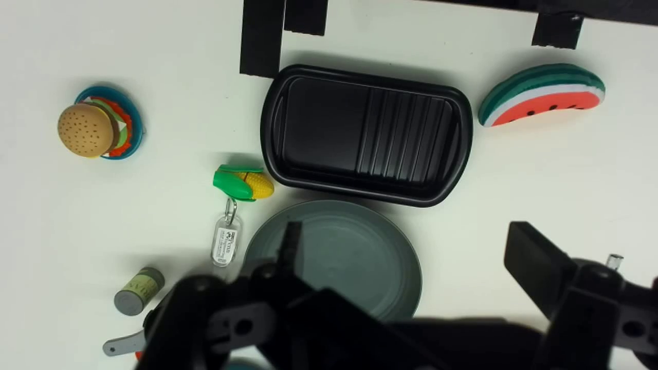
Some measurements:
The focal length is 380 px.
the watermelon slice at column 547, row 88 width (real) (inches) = 2.0
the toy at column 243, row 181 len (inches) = 3.0
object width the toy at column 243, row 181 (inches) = 1.7
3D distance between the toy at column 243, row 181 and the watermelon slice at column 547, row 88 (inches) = 14.4
